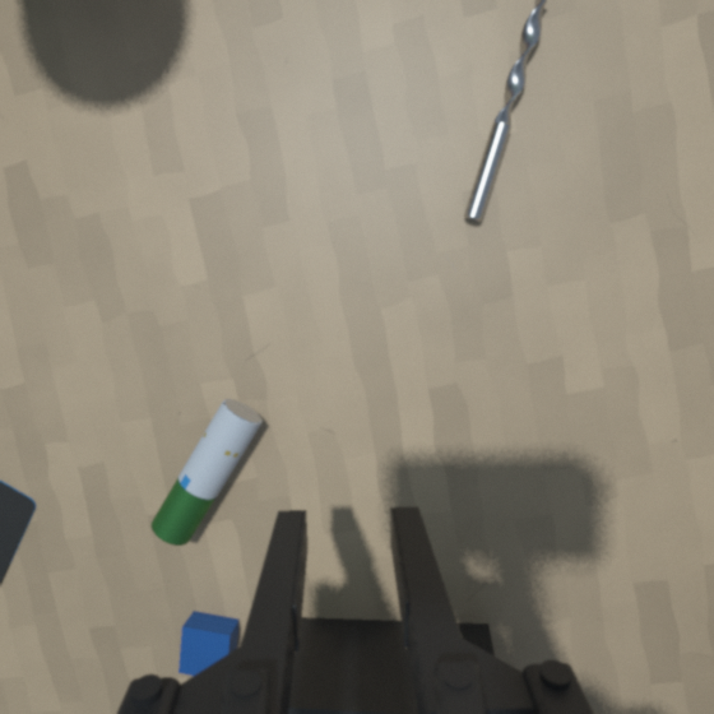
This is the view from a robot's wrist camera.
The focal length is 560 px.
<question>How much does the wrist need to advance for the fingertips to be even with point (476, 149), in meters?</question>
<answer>0.061 m.</answer>
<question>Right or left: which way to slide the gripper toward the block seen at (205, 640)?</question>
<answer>Left.</answer>
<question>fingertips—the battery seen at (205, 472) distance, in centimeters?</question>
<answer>6.2 cm.</answer>
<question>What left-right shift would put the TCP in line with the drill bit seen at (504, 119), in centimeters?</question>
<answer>Right: 4.7 cm.</answer>
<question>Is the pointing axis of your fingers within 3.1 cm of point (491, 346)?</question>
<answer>No.</answer>
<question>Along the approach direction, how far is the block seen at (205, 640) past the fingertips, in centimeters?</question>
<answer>3.7 cm.</answer>
